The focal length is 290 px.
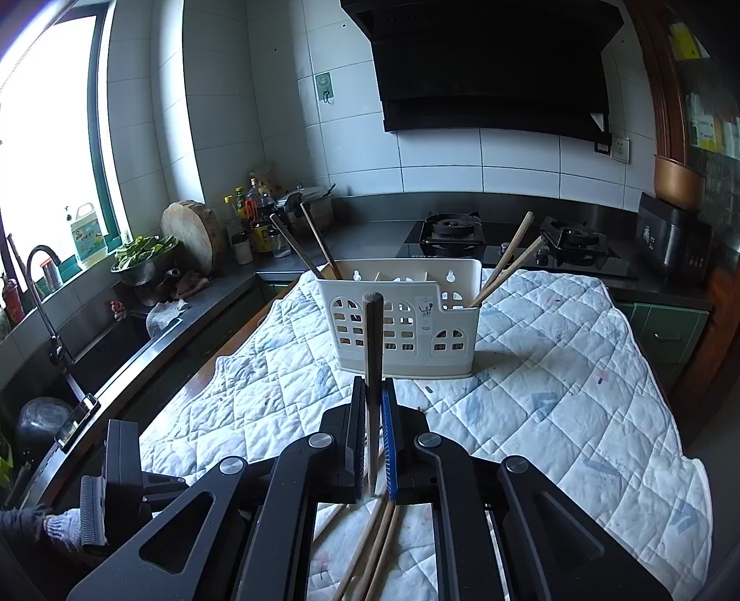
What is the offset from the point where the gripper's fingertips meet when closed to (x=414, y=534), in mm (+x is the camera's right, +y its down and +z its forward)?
(40, 160, 68)

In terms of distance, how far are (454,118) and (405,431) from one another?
3.530ft

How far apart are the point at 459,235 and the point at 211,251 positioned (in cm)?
78.9

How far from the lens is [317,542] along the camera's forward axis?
0.198 meters

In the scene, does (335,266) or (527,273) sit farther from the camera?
(527,273)

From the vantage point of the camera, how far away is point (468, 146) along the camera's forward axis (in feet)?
2.964

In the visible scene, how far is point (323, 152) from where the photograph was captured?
1.090 m

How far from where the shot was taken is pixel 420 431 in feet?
0.301

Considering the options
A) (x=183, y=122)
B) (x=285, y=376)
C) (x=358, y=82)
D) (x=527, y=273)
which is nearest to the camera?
(x=285, y=376)

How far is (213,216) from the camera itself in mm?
783

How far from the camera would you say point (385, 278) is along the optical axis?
36.7 cm

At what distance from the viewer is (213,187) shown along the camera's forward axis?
0.916m

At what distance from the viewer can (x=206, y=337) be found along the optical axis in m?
0.687

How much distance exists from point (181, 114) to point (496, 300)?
48.17 inches

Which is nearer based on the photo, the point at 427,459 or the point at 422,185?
the point at 427,459

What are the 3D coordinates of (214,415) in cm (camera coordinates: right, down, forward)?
(-22.2, 14.4, 35.0)

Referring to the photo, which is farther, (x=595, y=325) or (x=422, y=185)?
(x=422, y=185)

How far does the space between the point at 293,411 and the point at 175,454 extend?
186 mm

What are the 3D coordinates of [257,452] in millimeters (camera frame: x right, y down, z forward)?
(-132, 164, 294)

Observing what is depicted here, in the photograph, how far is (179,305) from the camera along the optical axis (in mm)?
717

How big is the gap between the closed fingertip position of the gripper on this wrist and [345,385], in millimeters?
257

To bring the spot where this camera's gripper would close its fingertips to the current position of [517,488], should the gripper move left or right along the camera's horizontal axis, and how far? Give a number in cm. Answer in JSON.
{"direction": "right", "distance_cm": 3.7}

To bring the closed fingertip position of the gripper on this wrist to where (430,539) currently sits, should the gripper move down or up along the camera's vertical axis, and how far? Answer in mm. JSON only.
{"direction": "down", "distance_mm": 162}

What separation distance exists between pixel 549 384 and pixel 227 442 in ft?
1.397

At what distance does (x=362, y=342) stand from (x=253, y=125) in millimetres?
1260

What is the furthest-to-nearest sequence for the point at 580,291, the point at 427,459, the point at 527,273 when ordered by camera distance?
the point at 527,273, the point at 580,291, the point at 427,459

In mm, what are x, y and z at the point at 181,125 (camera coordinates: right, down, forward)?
(-715, -724, 730)
